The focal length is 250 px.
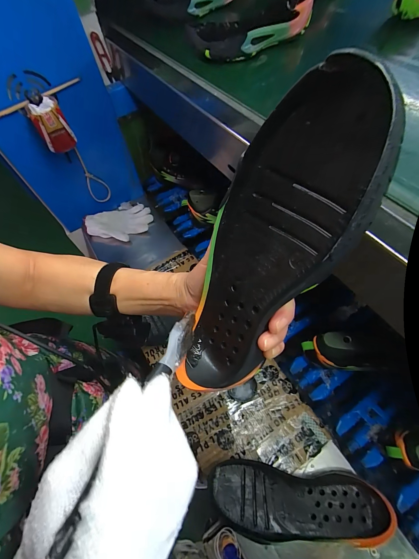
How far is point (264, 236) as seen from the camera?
0.626ft

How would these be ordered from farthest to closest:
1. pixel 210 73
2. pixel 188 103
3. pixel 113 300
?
pixel 210 73 → pixel 188 103 → pixel 113 300

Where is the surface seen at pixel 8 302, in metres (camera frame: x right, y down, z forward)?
(-0.246, 0.028, 0.295)

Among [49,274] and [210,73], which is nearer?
[49,274]

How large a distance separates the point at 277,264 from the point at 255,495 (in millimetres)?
452

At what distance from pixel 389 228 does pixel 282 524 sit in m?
0.48

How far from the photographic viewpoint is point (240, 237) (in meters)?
0.20

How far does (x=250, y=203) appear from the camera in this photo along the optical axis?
19.0 centimetres

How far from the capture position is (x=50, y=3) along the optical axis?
51.0 cm

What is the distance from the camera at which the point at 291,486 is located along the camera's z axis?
42.0 centimetres

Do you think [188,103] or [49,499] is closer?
[49,499]

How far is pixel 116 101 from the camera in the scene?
634mm

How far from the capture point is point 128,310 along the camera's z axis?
0.30 meters

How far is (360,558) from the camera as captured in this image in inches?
15.37

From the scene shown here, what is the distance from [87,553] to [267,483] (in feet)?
1.37

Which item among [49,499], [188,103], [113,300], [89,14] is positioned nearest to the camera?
[49,499]

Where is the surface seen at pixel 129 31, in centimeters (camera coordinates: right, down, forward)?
(-17.8, -54.4, 55.8)

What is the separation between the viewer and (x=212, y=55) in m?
0.44

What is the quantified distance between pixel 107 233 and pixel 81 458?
685mm

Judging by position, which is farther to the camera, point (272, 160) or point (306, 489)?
point (306, 489)

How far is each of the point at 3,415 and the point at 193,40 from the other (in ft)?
1.92

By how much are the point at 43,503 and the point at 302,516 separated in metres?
0.45

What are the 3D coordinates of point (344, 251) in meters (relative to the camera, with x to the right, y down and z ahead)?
(0.072, -0.015, 0.135)
